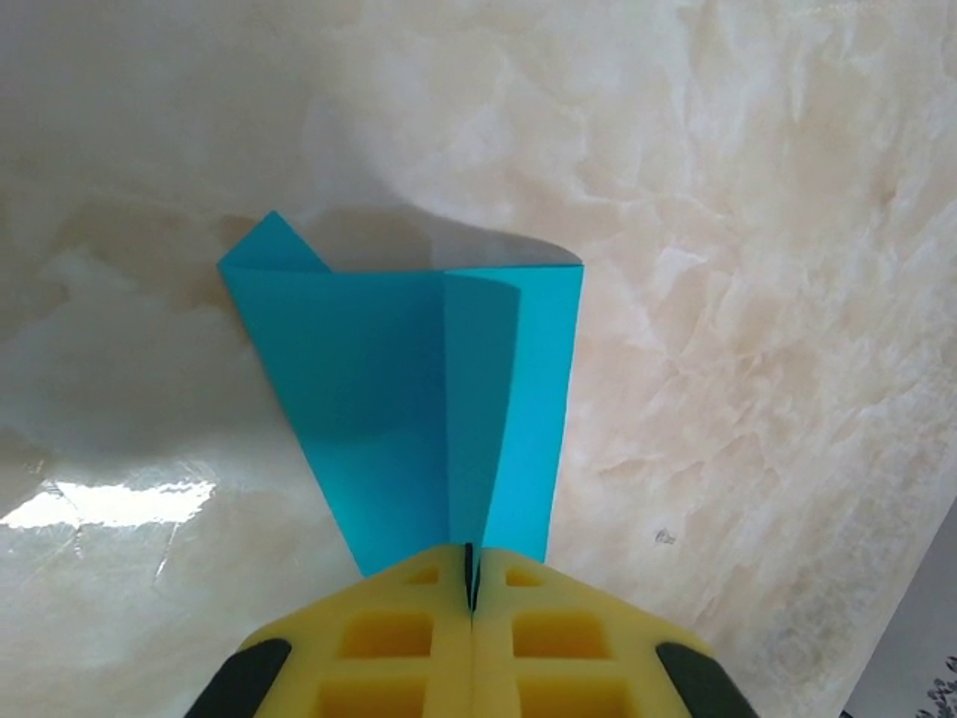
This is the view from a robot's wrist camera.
Input: gripper pushed 2 centimetres where it points... still short of the paper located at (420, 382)? Yes or no?
Output: Yes.
Input: Is the paper within 3.5 centimetres of the gripper's line of approach? Yes or no?
Output: Yes.
